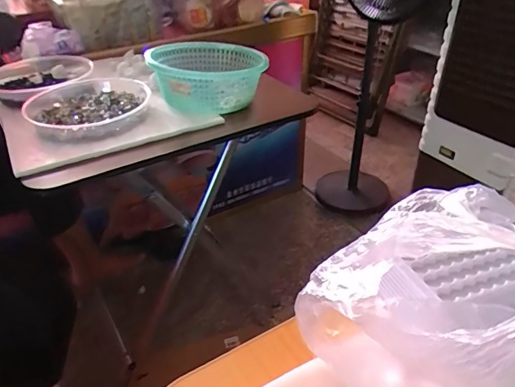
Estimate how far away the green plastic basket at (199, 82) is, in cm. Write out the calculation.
Endpoints: (145, 61), (269, 61)
Real span: about 25.2 cm
Apparent span = 269 - 145 = 124 px
Focal length: about 420 px
Distance from the camera = focal length * real span / apparent span = 420 * 25.2 / 124 = 85.4 cm
